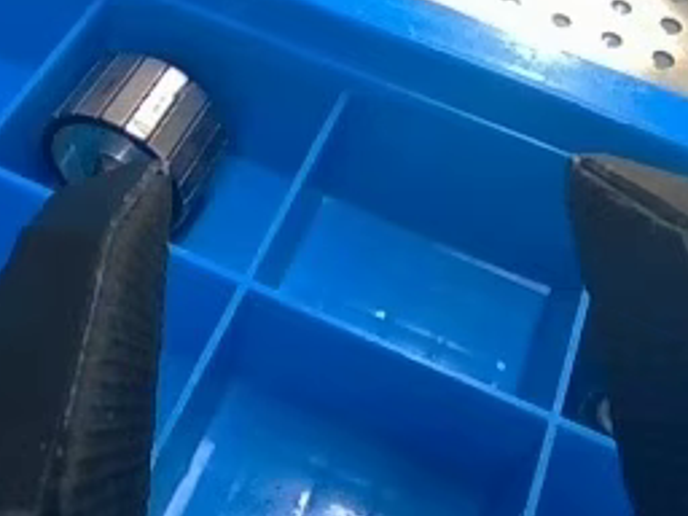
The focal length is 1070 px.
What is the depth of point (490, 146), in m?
0.217
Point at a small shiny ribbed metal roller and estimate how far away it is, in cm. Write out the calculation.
Pixel: (135, 106)
Edges: (68, 100), (212, 165)
Span in the image = sqrt((212 - 68)**2 + (165 - 100)**2) = 158 px
Real span ~ 3.4 cm
Depth = focal length * real span / span in the image = 1070 * 3.4 / 158 = 23.0 cm
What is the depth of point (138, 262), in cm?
9.2
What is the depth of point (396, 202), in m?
0.234
